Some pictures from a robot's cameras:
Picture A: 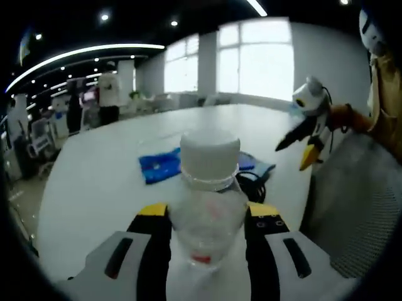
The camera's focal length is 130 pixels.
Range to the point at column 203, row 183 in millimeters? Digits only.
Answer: 71
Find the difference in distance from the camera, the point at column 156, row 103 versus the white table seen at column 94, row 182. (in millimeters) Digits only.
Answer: 2647
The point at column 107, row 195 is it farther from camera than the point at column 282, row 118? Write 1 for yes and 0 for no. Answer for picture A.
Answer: 0
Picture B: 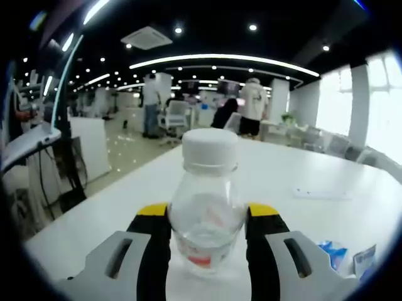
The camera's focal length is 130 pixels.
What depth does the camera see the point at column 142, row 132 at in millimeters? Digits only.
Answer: 3234
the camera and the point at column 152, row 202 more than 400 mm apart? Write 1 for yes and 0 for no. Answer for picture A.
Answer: 0
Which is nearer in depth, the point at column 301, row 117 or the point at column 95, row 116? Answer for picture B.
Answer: point at column 95, row 116
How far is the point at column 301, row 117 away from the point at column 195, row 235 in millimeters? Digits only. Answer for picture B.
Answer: 5549
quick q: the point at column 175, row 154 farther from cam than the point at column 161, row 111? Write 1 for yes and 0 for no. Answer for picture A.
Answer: 0
